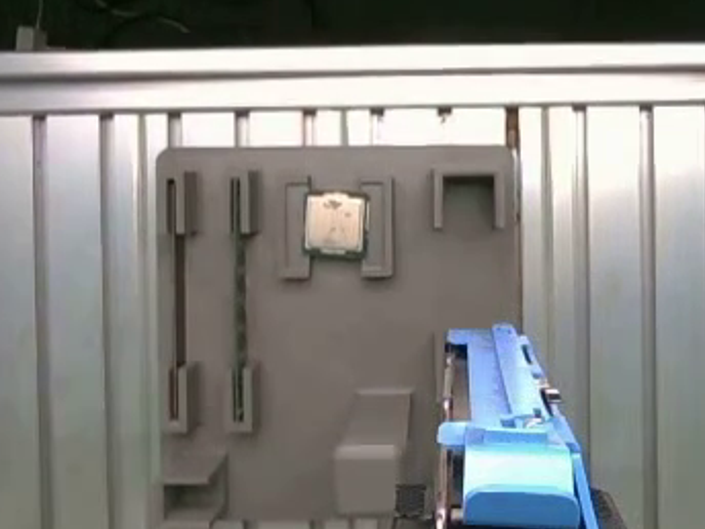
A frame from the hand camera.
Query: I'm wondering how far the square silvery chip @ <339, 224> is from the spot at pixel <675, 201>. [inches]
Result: about 7.9 in
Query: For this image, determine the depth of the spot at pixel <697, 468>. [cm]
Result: about 47.3 cm
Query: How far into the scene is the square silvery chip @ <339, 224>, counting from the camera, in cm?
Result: about 46.3 cm
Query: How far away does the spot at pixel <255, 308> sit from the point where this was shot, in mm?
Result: about 482 mm
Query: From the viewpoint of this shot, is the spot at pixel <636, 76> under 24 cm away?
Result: no
